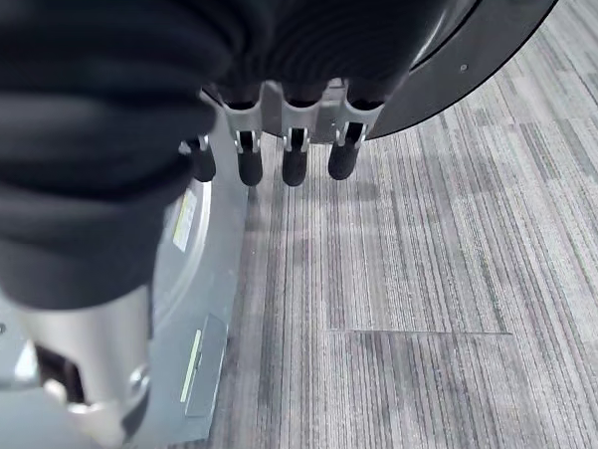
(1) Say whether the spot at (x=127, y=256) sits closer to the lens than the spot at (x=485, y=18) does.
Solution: Yep
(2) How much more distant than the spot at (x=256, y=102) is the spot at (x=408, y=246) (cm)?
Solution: 43.9
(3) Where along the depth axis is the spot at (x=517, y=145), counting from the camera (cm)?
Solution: 65.9
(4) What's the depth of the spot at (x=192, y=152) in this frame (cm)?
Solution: 13.5
